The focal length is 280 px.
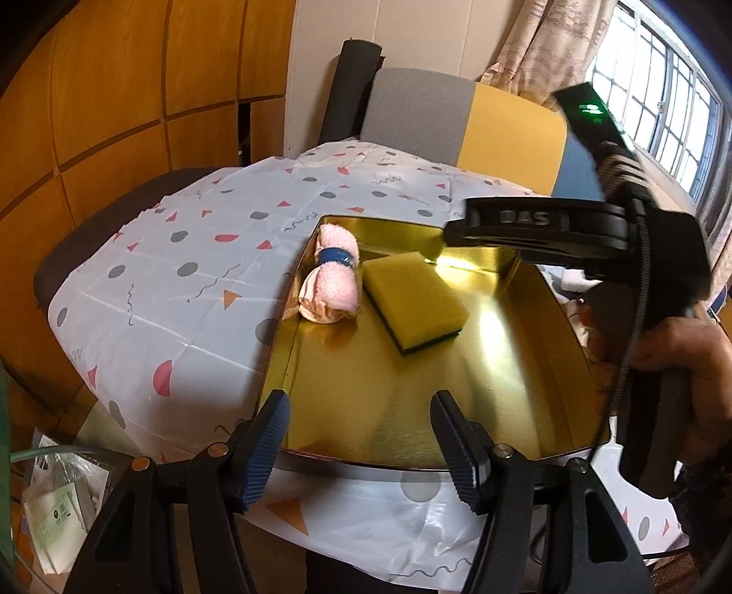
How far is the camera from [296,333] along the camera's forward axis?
0.839ft

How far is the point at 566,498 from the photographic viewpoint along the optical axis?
0.05 metres

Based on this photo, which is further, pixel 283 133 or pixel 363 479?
pixel 283 133

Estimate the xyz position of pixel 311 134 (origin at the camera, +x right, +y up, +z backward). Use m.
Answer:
(-0.249, 0.960, -1.220)

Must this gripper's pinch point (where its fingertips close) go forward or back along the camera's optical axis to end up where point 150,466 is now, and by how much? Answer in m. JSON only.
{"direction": "back", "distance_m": 0.071}

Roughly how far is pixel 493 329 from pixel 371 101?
1.01m

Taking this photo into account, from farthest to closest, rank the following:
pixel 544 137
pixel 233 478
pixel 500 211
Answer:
pixel 544 137
pixel 500 211
pixel 233 478

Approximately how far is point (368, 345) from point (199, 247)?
27.3 cm

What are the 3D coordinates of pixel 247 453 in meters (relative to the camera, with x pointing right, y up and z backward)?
(-0.034, -0.040, -0.073)

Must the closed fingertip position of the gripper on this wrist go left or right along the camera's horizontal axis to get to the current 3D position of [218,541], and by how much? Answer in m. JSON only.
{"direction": "left", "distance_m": 0.030}

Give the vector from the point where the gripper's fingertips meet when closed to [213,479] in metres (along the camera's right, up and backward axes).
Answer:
(-0.039, -0.009, 0.071)

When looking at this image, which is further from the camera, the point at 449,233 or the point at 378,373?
the point at 378,373

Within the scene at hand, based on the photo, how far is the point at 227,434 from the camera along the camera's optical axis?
183 millimetres

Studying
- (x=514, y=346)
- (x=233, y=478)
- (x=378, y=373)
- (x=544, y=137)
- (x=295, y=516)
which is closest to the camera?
(x=233, y=478)

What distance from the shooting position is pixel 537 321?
0.953ft

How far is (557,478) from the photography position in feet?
0.20

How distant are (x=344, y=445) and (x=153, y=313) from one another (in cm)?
24.5

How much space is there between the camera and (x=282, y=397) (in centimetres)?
10.6

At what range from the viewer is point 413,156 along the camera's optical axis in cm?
74.1

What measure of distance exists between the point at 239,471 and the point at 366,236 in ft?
1.05

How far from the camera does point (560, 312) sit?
24.9 centimetres

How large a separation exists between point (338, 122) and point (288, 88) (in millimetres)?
463

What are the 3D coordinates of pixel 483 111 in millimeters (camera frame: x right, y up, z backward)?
(443, 742, -727)

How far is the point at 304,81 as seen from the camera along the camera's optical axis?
39.71 inches

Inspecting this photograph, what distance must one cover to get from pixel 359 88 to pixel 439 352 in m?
1.13

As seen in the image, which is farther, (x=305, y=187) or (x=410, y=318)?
(x=305, y=187)

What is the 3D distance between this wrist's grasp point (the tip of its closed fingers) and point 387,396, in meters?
0.10
